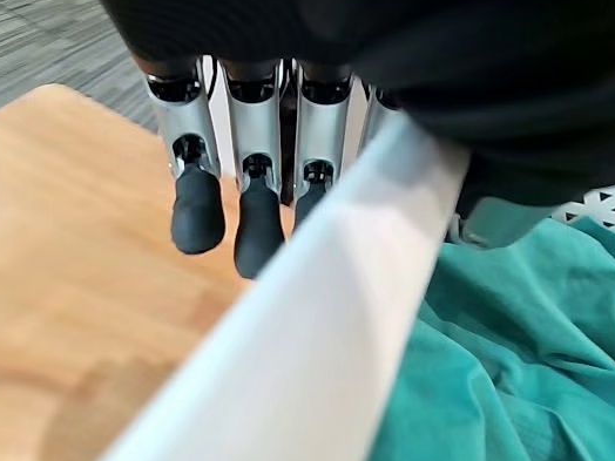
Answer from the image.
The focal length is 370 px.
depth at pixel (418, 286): 61mm
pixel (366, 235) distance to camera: 61mm
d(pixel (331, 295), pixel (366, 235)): 12mm
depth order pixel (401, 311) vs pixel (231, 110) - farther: pixel (231, 110)
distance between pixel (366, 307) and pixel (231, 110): 87mm
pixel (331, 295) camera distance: 55mm
